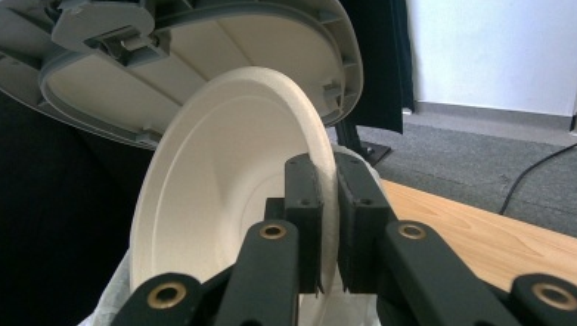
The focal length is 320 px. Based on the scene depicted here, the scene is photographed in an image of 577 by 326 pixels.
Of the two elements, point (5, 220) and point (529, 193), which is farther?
point (529, 193)

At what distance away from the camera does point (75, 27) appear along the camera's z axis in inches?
4.79

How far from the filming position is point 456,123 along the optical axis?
1.74m

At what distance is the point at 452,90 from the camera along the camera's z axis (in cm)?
171.4

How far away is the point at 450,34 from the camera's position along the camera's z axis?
5.098ft

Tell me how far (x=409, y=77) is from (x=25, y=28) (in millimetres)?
1936

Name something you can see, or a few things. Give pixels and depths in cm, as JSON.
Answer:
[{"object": "plate", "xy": [219, 185], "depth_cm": 20.6}]

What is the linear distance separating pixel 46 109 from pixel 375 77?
1392mm

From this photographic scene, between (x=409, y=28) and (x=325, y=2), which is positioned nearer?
(x=325, y=2)

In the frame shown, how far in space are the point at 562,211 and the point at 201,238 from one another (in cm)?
138.9

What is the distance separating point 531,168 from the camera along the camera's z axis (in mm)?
1315

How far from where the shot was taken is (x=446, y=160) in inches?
60.04

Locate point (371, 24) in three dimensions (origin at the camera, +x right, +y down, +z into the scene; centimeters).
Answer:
(33.4, -56.0, 128.3)

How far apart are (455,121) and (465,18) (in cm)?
53.5

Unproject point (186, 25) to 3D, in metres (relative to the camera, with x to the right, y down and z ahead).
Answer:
(-0.047, -0.063, 0.147)

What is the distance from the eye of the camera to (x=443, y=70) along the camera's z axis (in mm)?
1684

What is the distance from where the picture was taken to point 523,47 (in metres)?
1.37

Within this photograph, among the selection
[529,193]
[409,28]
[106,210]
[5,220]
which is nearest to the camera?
[5,220]
